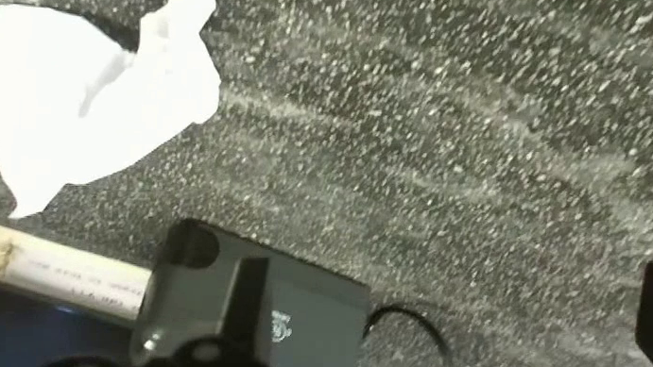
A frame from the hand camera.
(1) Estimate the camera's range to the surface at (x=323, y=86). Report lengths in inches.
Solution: 14.5 inches
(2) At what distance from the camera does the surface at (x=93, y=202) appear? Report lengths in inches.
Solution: 20.4 inches
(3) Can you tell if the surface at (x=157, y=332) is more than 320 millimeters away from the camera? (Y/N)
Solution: Y
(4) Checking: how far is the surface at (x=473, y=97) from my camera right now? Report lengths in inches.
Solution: 13.9 inches
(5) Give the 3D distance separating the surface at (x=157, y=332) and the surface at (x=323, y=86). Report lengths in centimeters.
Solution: 21.7 centimeters
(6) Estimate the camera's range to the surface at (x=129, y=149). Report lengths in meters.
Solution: 0.363 meters
